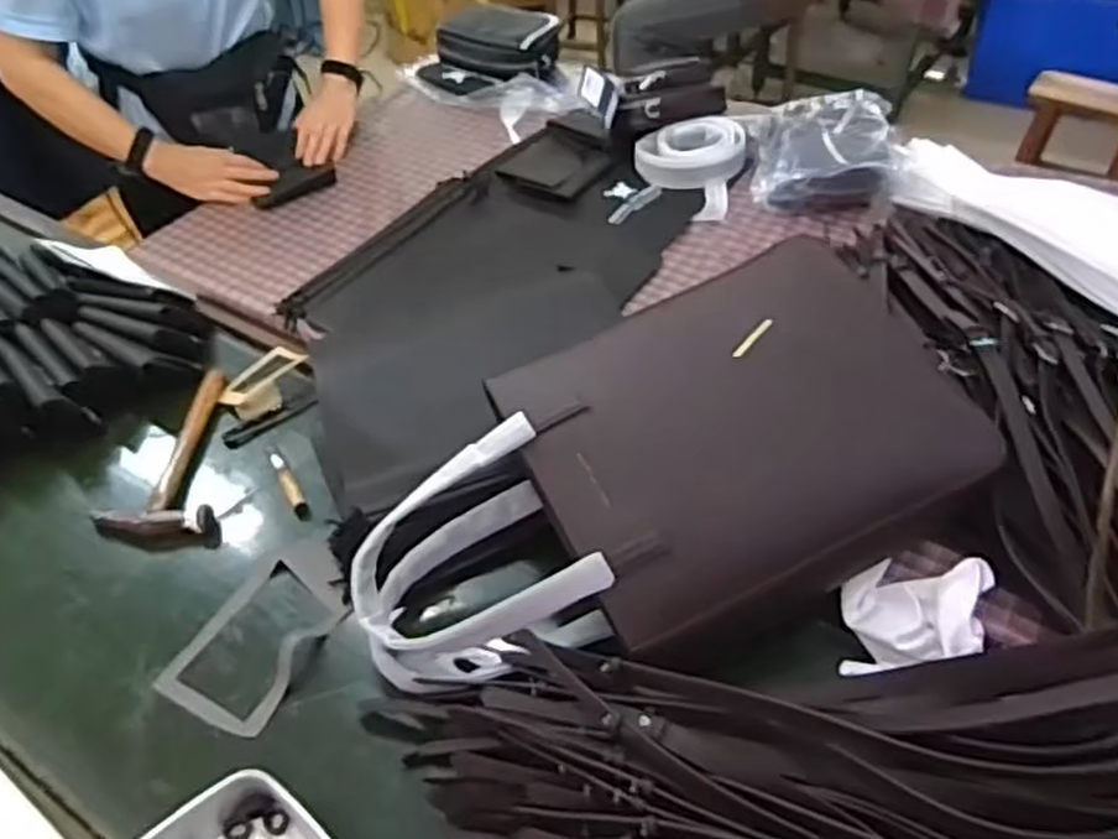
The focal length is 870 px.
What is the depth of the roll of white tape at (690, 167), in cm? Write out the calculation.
Endpoints: (633, 158), (746, 158)
Physical size: about 16.4 cm
Apparent size = 746 - 633 = 113 px
Distance from the camera = focal length * physical size / apparent size = 870 * 16.4 / 113 = 126.3 cm
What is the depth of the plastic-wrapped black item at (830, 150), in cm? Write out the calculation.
Endpoints: (756, 150), (893, 150)
Physical size: about 19.2 cm
Apparent size = 893 - 756 = 137 px
Distance from the camera = focal length * physical size / apparent size = 870 * 19.2 / 137 = 121.9 cm
